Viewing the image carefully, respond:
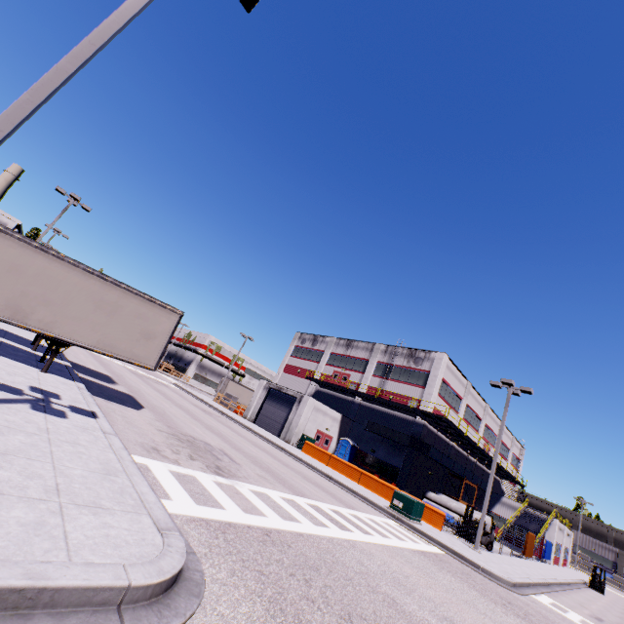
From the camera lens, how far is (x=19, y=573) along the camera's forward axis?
2.74m

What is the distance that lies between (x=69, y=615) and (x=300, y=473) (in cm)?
1632

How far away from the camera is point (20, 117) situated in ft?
14.3

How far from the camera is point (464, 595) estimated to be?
938cm

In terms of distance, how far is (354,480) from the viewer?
24078mm

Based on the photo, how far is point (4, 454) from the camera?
4.58 metres

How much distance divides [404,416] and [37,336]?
101 feet

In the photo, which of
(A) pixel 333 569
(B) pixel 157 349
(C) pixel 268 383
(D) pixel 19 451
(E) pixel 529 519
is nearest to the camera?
(D) pixel 19 451

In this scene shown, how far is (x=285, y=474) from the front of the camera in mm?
15211

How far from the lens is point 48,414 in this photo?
7.10 m

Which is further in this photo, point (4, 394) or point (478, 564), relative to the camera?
point (478, 564)

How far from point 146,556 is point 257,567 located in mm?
2354

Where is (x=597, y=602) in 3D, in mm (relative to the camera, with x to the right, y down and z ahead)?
(21138, 21499, 23125)

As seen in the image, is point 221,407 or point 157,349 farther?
point 221,407

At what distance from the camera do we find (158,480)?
7.12 meters

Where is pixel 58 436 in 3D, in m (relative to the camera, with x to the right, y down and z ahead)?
(-5.01, 2.46, 6.18)

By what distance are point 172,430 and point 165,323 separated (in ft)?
14.9

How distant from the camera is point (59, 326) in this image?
11258mm

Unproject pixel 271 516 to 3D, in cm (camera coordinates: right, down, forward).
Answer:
(-107, 543, 829)

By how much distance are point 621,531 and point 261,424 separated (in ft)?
287

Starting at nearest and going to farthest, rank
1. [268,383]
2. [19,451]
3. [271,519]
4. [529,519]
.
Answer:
[19,451] → [271,519] → [268,383] → [529,519]

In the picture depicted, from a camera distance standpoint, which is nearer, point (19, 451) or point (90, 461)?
point (19, 451)

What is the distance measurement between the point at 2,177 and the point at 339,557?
106040 millimetres
